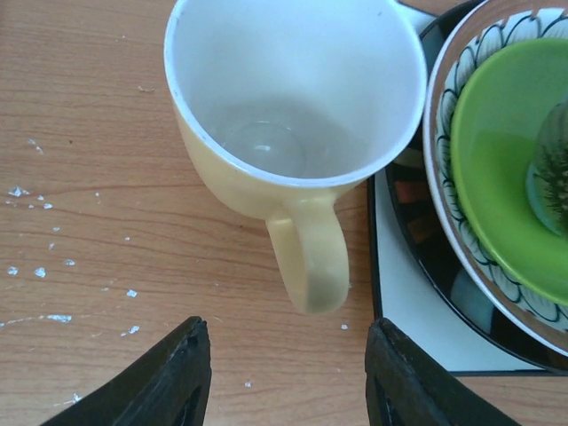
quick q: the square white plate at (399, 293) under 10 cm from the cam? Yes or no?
No.
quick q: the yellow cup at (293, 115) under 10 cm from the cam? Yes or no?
No.
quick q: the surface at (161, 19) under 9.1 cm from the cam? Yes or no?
No.
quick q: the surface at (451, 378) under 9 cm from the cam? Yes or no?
Yes.
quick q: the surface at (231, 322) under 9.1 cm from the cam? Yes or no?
No.
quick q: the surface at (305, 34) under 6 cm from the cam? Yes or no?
No.
